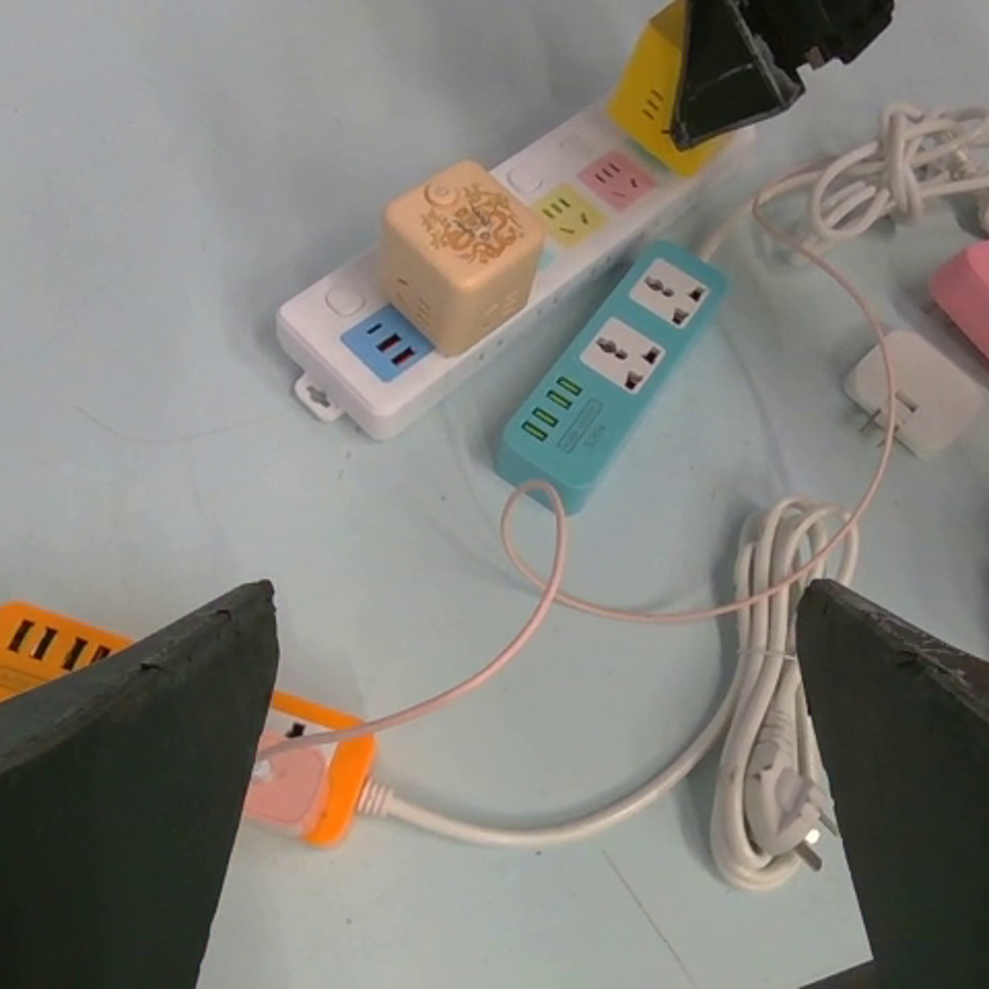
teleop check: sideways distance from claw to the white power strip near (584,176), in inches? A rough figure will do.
right by 1 inch
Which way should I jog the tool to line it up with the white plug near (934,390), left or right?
right
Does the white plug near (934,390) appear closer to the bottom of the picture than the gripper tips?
no
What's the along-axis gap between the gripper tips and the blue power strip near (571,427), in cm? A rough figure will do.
21 centimeters
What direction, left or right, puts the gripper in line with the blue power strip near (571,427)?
right
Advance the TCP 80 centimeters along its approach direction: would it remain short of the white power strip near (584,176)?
no
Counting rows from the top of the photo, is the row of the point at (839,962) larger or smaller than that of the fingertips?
larger
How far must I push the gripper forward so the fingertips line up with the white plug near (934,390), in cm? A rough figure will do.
27 centimeters
